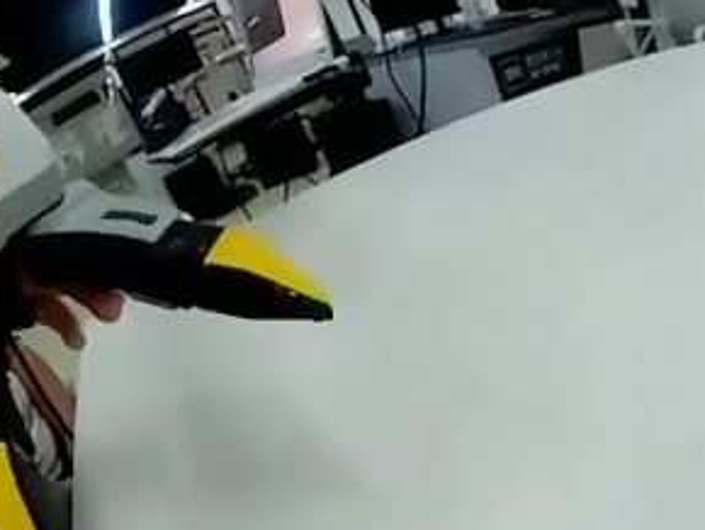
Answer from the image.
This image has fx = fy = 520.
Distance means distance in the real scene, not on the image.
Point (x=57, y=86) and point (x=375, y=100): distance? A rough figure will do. 3.6 m.
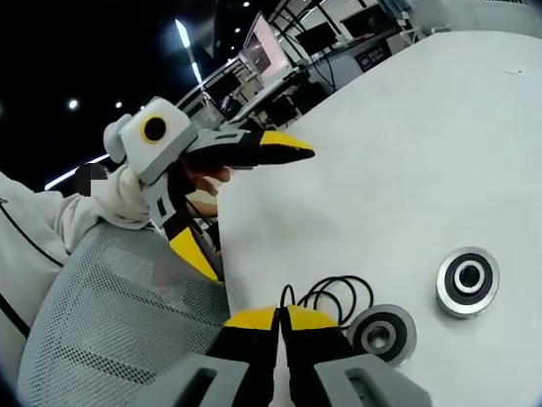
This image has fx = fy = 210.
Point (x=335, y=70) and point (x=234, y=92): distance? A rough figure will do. 2.2 m.
